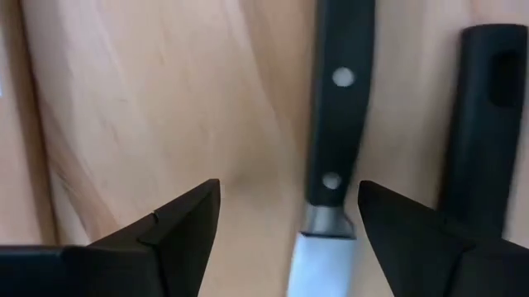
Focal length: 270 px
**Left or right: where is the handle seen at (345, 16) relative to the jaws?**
right

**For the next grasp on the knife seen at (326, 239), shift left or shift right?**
right

